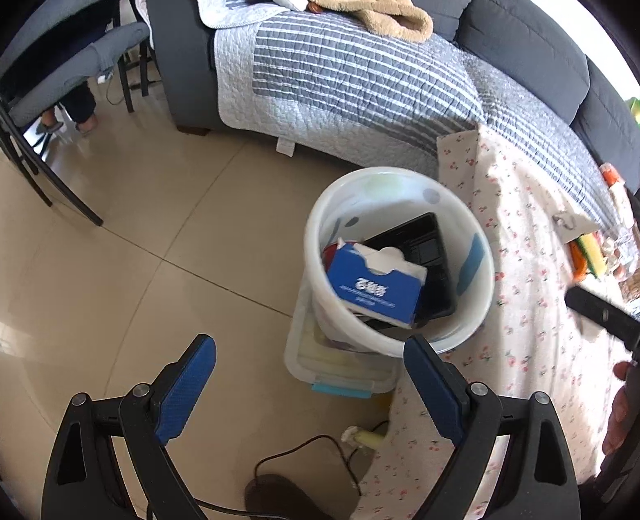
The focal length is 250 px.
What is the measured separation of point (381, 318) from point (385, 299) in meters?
0.018

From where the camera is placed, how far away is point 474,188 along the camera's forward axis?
285 millimetres

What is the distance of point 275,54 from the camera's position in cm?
35.3

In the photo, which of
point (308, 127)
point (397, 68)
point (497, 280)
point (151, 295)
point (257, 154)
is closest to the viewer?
point (497, 280)

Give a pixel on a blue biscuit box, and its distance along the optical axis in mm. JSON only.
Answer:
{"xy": [372, 289], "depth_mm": 229}

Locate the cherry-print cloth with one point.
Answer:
(536, 319)

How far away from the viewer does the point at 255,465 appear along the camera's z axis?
13.59 inches

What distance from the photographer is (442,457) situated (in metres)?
0.163

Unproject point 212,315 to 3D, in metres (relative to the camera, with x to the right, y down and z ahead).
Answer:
(-0.209, 0.107, 0.449)

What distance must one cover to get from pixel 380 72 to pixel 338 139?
18.3 centimetres

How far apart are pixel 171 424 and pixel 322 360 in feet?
0.959

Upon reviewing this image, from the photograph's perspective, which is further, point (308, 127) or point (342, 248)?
point (308, 127)

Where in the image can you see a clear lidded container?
(340, 372)

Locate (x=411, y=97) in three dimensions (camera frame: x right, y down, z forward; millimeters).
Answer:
(161, -286, 353)

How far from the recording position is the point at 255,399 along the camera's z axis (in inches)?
15.75

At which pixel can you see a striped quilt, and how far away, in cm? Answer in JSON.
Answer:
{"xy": [360, 86], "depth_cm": 37.1}

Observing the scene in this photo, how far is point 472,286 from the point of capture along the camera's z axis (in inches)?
8.71

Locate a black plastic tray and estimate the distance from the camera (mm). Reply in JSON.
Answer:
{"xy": [425, 246], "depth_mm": 256}

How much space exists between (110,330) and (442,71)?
82.7 centimetres

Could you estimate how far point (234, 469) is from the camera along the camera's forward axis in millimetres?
333

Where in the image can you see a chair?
[53, 74]

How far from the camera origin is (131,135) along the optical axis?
24.36 inches

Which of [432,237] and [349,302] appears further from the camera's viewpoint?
[432,237]
